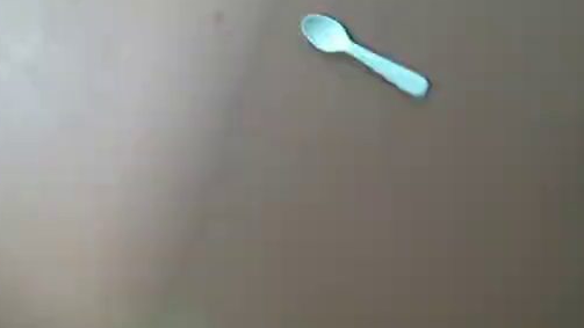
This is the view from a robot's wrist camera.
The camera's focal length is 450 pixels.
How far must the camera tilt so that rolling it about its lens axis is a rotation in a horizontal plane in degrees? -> 16°
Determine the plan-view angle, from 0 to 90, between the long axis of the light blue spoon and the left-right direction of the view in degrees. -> 31°
